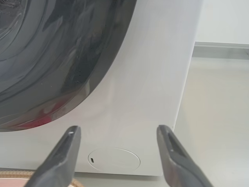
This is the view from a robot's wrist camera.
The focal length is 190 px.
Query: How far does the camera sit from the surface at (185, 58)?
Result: 24.4 cm
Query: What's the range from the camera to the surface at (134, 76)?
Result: 26.1 cm
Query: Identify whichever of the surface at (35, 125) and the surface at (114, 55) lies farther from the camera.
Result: the surface at (35, 125)
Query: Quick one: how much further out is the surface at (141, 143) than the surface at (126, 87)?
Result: 7.2 cm
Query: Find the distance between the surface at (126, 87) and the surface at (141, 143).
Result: 12.6 cm
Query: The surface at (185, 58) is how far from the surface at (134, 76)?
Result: 6.5 cm
